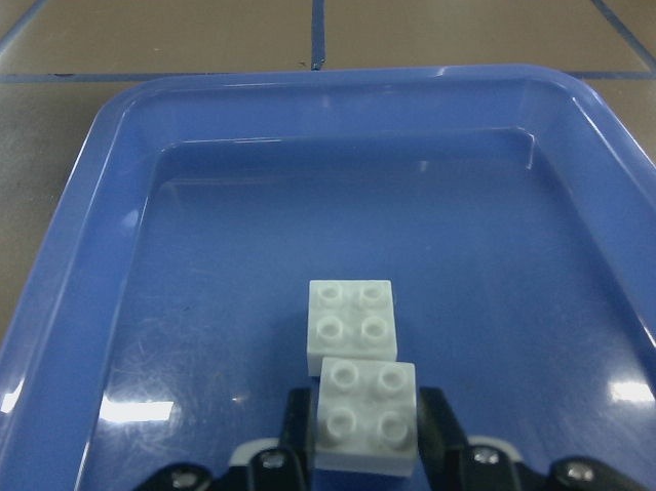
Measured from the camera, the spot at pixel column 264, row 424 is 17.2 cm away.
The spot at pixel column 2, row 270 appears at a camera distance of 21.9 cm.
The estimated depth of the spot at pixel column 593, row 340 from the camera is 19.3 cm.
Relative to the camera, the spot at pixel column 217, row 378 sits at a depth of 18.3 cm.
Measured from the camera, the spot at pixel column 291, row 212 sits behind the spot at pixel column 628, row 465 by 8.0 cm.
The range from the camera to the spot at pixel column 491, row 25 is 38.1 cm.
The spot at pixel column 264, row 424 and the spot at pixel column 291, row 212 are 10.7 cm apart.
